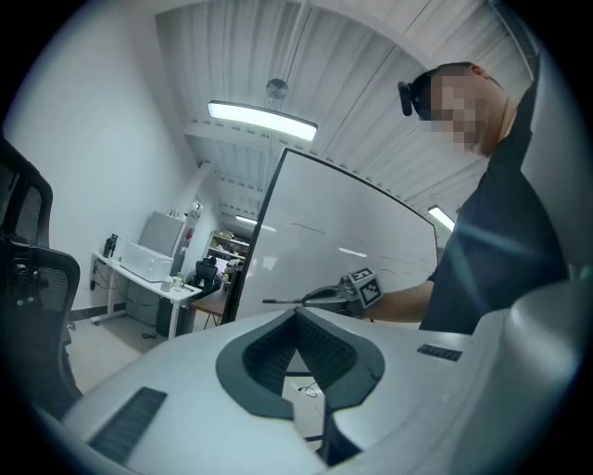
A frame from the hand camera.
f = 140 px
- Camera-to-pixel (352,160) range?
- It's about 69.6 inches away.
- Depth reading at pixel (349,237)?
- 21.8 inches or so.
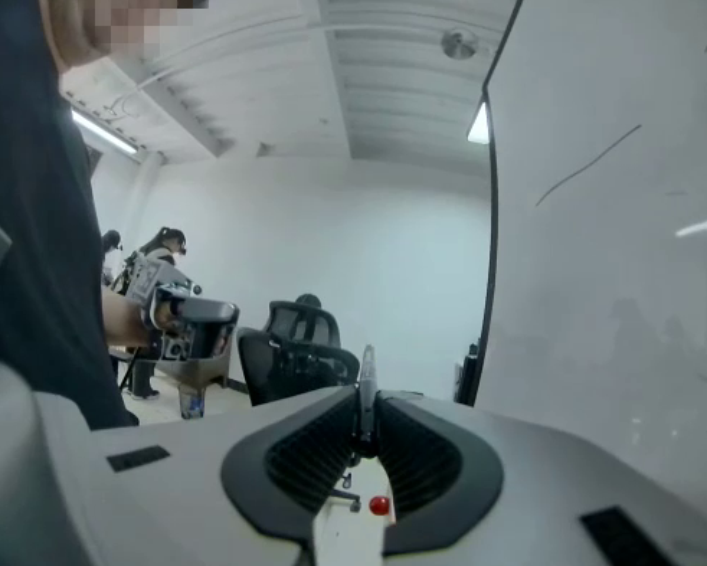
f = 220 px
- Camera-to-pixel (467,215) range?
- It's about 73.6 inches away.
- Depth reading at pixel (318,107)?
- 64.7 inches or so.
